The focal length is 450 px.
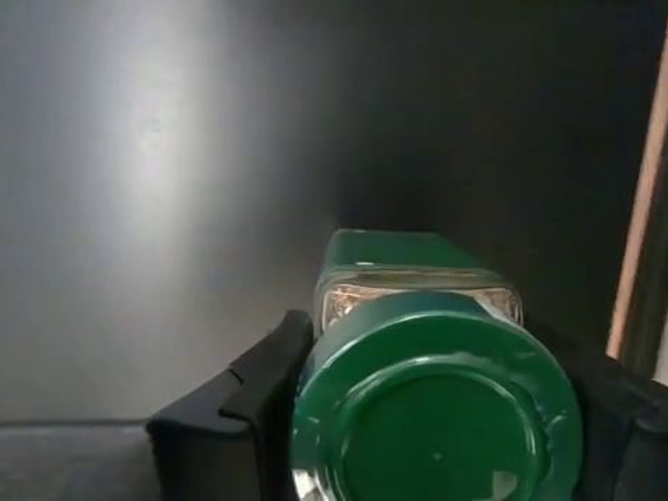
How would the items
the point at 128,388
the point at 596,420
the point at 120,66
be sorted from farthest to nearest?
the point at 128,388, the point at 120,66, the point at 596,420

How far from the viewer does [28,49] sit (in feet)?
0.526

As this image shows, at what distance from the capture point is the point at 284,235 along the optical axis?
7.01 inches

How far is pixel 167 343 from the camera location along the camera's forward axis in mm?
182

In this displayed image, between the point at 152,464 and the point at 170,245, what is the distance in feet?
0.485

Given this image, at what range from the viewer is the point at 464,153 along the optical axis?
177 millimetres

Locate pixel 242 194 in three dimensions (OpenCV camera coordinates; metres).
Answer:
(-0.034, -0.021, 0.174)

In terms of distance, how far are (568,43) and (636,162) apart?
0.058 m

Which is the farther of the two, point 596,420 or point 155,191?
point 155,191

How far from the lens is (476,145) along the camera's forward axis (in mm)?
177

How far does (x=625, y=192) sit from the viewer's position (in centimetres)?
18.4

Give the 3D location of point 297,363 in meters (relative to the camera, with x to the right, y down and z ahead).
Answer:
(-0.006, 0.019, 0.077)

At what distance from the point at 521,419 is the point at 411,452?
0.017 m

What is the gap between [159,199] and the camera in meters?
0.172

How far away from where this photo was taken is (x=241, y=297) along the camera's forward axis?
18.1cm

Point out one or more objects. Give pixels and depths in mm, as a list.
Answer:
- green-lidded spice jar [432,404]: 63 mm

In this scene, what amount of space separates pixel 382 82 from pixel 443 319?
13.0cm
